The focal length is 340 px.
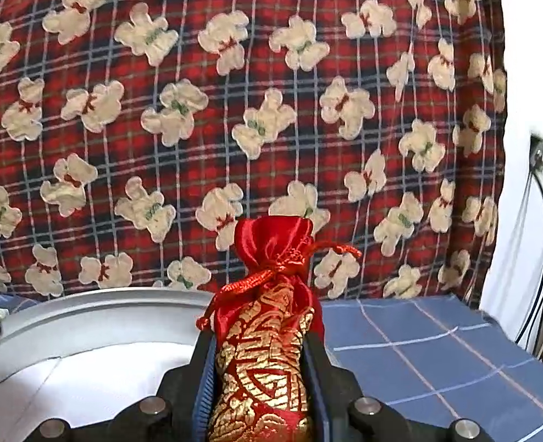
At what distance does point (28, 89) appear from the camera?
296 millimetres

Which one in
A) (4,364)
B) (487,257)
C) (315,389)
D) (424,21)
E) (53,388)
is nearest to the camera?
(315,389)

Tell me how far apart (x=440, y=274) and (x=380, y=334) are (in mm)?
191

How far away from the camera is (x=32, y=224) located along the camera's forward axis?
1.112 ft

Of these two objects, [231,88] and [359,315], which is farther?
[359,315]

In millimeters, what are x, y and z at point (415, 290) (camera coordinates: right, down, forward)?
(224, 103, 480)

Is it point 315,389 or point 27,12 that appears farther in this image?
point 27,12

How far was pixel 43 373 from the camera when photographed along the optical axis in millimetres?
221

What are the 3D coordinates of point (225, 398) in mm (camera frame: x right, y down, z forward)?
(-12, 48, 83)

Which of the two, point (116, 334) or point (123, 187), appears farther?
point (123, 187)

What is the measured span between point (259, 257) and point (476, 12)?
0.532 m

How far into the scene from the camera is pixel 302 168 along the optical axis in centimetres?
40.7

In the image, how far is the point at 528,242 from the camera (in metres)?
0.524

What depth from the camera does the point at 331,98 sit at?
0.394 metres

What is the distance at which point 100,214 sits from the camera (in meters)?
0.363

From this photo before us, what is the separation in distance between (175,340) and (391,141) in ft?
1.166

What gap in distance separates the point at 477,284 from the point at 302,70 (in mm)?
421

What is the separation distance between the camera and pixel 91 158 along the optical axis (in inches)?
13.49

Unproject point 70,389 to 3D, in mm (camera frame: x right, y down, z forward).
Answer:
(-165, 135, 215)

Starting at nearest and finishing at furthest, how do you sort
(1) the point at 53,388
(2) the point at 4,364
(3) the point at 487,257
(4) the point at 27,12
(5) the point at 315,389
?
(5) the point at 315,389 → (2) the point at 4,364 → (1) the point at 53,388 → (4) the point at 27,12 → (3) the point at 487,257

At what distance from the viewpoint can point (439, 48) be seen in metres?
0.413

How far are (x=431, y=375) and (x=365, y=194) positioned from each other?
0.774 ft

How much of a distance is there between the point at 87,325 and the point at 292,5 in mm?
426
